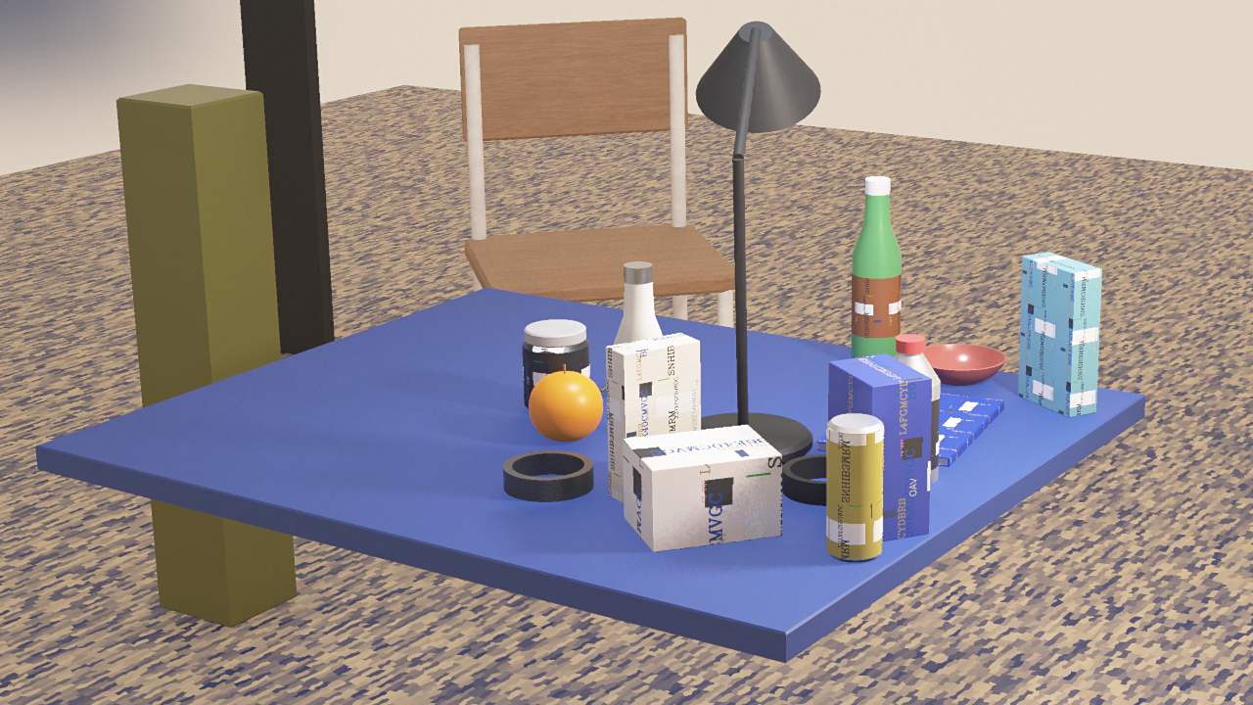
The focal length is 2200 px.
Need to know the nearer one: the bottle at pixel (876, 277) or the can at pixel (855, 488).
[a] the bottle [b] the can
b
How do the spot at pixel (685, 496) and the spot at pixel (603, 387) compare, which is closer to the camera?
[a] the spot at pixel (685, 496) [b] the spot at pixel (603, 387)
a
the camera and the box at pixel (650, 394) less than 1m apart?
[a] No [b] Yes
a
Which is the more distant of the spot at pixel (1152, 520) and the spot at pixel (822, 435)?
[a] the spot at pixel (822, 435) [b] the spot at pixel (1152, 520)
b
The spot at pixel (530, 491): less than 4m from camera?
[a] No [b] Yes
b
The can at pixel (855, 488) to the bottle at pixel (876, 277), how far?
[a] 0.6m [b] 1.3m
a
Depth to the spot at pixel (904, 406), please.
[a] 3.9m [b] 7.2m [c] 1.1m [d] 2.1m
d
